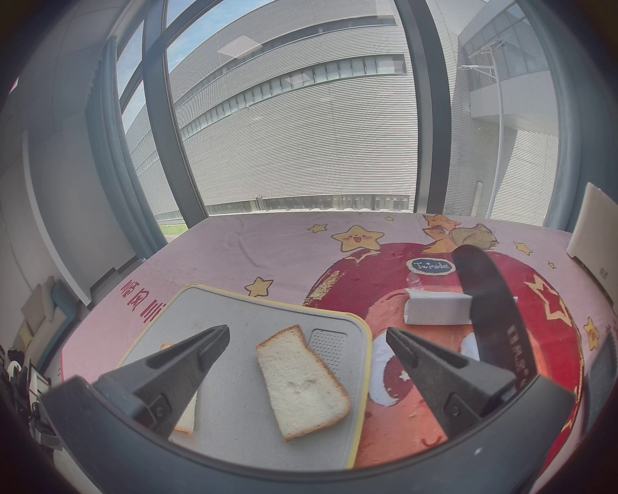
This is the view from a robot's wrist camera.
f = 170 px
Report the depth value at the spot at [442, 121].
Answer: 353 millimetres
Depth-wise, the spot at [313, 394] or the white block @ [435, 307]: which comes first?
Answer: the spot at [313, 394]
closest to cam between the spot at [312, 321] and the spot at [408, 245]?
Answer: the spot at [312, 321]
Please compare the spot at [426, 263] and the spot at [382, 334] and say which is nearer to the camera.
Answer: the spot at [382, 334]
If you measured straight from the white block @ [435, 307] to the spot at [442, 121] with a ruler, what would you get?
Answer: 587 millimetres
Find the depth of the spot at [441, 308].
Answer: 118 millimetres
